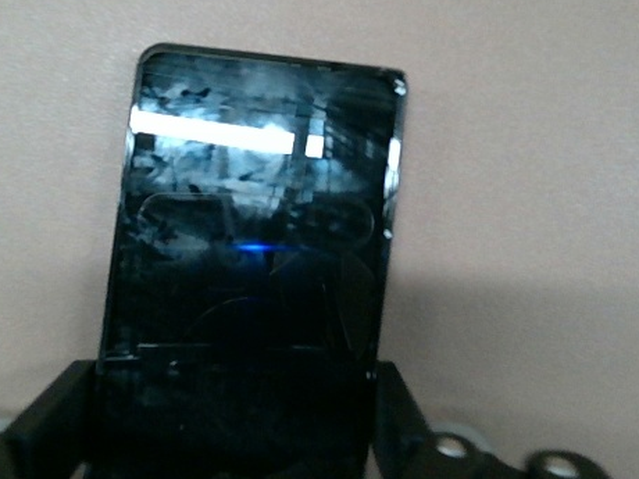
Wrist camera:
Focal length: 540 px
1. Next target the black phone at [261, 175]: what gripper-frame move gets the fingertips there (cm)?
right by 0.8, up by 6.4 and back by 1.7
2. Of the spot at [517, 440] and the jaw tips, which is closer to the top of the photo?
the jaw tips
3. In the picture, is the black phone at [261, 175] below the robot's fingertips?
no
